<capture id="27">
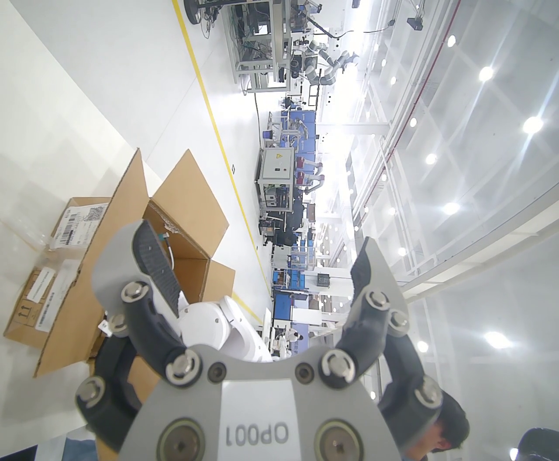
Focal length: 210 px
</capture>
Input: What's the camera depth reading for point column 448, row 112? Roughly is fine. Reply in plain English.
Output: Its depth is about 13 feet.
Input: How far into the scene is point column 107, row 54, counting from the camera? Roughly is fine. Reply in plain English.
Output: Somewhere near 3 feet.
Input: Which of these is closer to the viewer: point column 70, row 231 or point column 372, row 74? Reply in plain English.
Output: Point column 70, row 231 is the nearer one.
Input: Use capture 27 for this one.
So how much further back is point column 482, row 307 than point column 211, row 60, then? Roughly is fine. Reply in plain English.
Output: Point column 482, row 307 is 4 feet farther back.
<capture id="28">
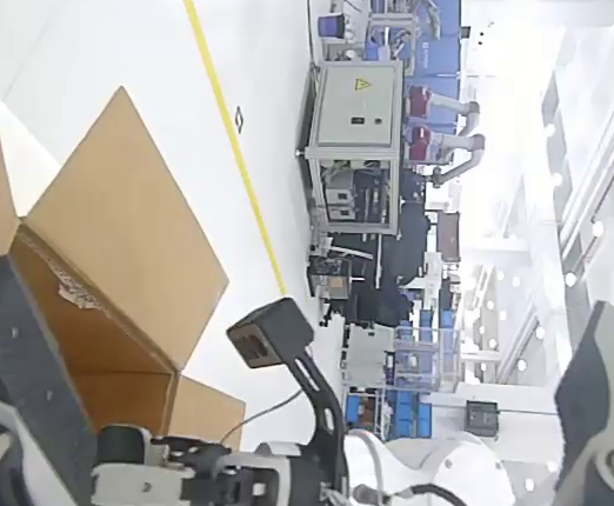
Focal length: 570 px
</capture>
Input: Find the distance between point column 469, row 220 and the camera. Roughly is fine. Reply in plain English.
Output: Depth: 23 feet.
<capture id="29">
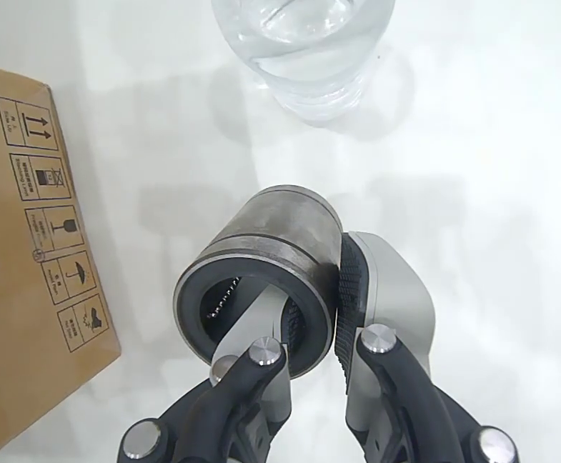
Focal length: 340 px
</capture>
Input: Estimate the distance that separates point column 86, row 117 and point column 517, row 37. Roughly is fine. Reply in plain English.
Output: Roughly 1 foot in a straight line.
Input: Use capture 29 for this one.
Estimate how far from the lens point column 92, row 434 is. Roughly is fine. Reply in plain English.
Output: Roughly 1 foot.
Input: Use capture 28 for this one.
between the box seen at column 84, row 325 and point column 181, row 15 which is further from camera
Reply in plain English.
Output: That would be point column 181, row 15.
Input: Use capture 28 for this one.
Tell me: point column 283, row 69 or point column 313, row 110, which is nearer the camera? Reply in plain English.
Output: The closer one is point column 283, row 69.
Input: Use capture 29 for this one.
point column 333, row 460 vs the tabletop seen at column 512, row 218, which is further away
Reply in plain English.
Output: Looks like point column 333, row 460.
